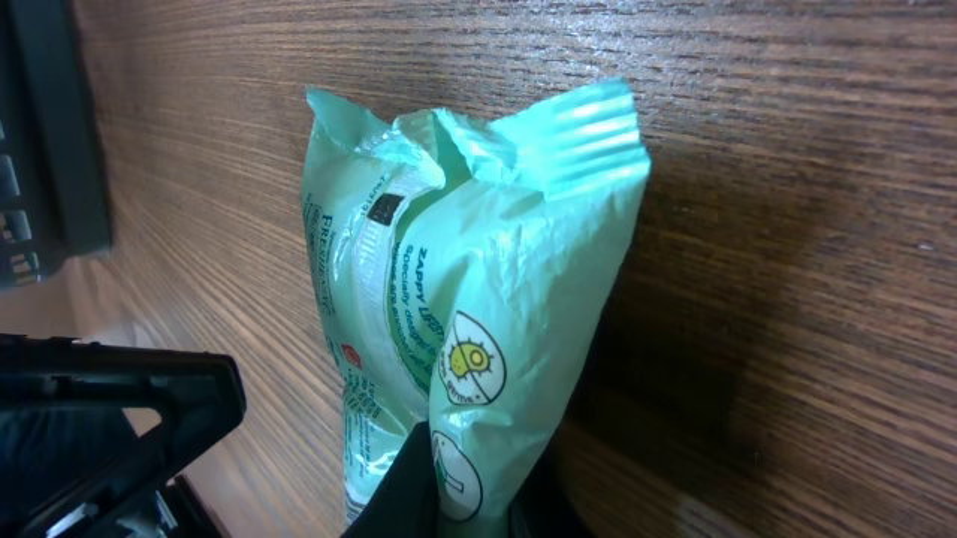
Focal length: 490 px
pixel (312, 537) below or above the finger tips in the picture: below
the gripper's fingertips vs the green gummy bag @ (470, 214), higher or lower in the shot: lower
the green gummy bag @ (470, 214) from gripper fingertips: 0.05 m
